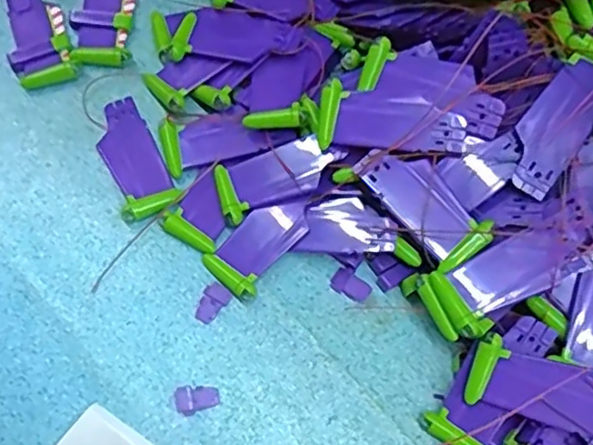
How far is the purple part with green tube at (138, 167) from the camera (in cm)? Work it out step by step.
Edge pixels: (105, 106), (160, 213)
Real span ≈ 8.3 cm
Span in pixels = sqrt((160 - 105)^2 + (213 - 106)^2) = 120 px
Focal length ≈ 620 px
Distance from the camera = focal length * real span / span in pixels = 620 * 8.3 / 120 = 42.9 cm
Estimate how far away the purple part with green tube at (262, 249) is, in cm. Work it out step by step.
Edge pixels: (218, 282), (305, 199)
Real span ≈ 7.8 cm
Span in pixels = sqrt((305 - 218)^2 + (282 - 199)^2) = 120 px
Distance from the camera = focal length * real span / span in pixels = 620 * 7.8 / 120 = 40.3 cm
